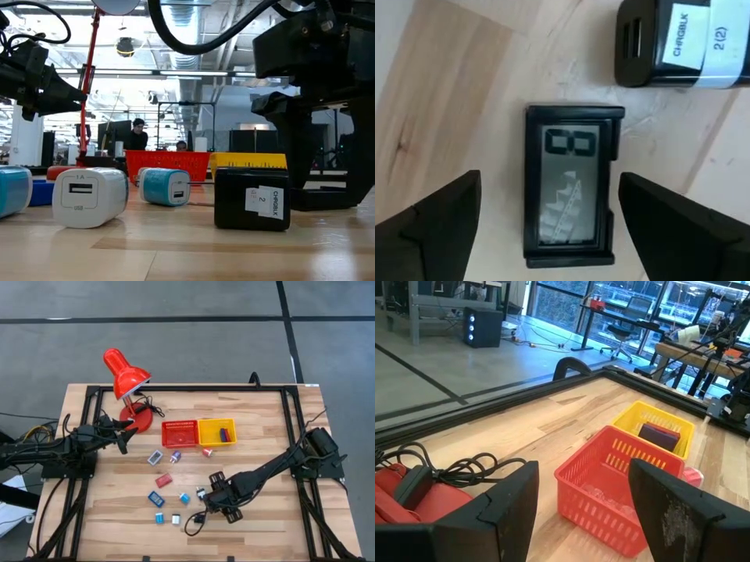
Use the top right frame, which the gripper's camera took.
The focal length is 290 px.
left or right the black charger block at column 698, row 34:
Right.
